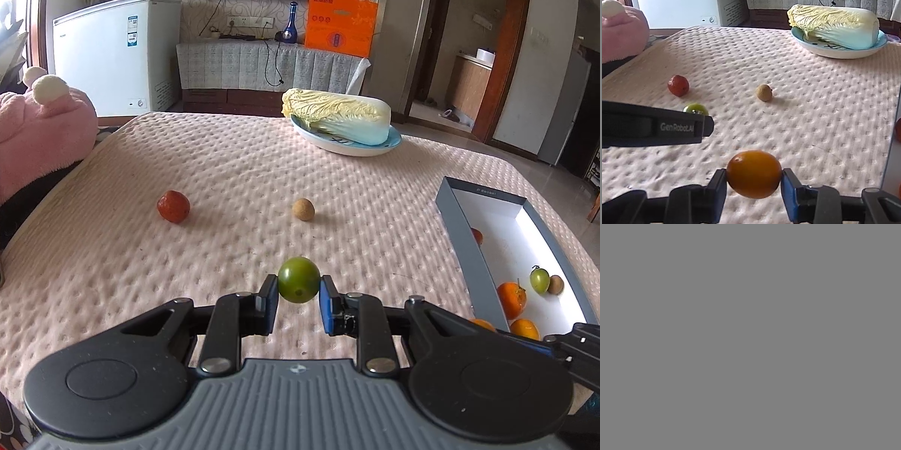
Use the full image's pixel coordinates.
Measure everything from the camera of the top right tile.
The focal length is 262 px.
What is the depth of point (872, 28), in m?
0.435
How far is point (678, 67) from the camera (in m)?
0.490
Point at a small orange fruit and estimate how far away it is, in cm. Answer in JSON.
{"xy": [754, 174], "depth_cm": 12.5}
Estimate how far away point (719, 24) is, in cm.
184.5
